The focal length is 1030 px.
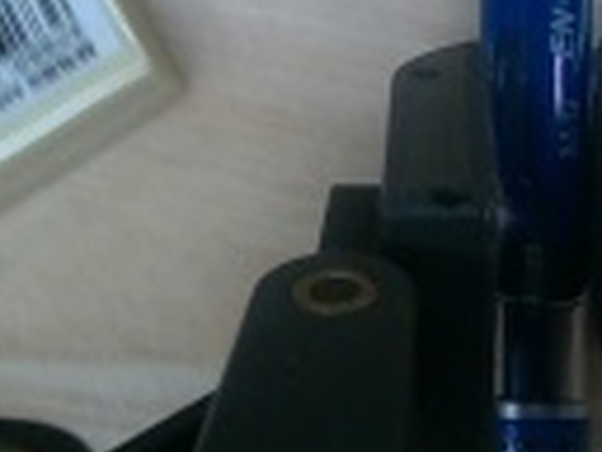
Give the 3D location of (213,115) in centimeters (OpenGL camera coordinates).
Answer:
(-1.0, 1.3, -12.0)

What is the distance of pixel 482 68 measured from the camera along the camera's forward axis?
0.091 meters

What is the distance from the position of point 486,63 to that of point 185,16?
0.143 ft

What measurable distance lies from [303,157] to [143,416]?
3.3 cm

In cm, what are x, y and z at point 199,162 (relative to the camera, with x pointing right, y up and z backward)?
(-1.1, 0.8, -12.0)

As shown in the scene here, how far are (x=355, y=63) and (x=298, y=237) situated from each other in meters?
0.021

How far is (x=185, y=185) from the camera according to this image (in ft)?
0.392

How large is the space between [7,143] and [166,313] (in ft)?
0.083

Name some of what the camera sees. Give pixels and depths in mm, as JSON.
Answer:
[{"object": "eraser", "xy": [2, 72], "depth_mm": 111}]

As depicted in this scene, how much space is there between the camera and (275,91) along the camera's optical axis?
0.389 feet

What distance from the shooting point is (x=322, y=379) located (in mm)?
64

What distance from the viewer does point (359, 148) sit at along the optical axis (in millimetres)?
116

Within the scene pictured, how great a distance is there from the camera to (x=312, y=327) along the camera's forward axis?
69 millimetres

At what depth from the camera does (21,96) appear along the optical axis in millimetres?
111

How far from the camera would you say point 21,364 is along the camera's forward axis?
122 millimetres
